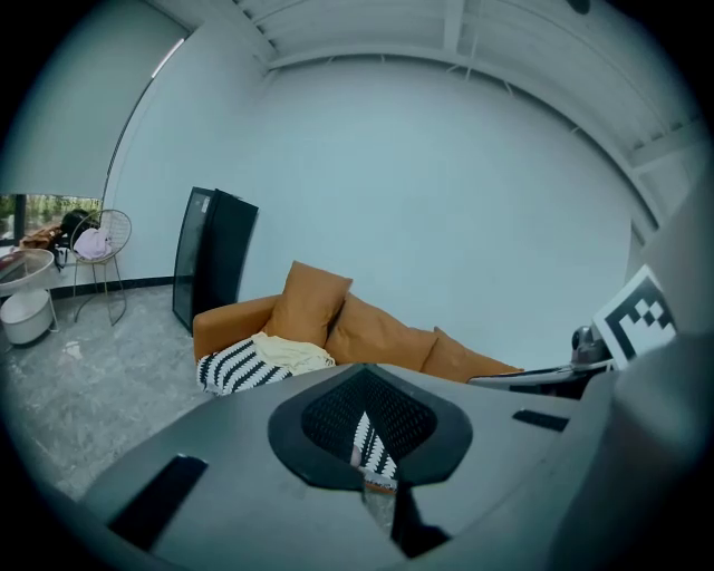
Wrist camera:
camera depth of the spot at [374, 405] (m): 0.09
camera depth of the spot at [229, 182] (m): 1.20
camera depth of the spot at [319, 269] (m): 0.97
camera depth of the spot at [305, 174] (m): 1.02
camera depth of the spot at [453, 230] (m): 0.84
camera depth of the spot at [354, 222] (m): 0.97
